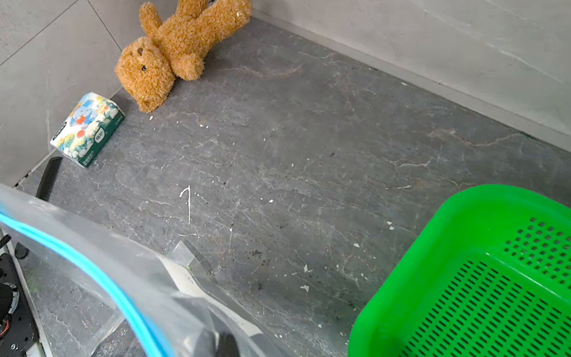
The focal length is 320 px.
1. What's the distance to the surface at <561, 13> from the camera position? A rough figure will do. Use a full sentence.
Relative to the camera, the surface at <561, 13> sits at a depth of 422 mm.
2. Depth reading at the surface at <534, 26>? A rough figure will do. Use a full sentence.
The distance from the camera to the surface at <534, 26> is 447 mm.
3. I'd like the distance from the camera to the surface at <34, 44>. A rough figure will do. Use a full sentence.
The picture puts the surface at <34, 44> at a depth of 577 mm.
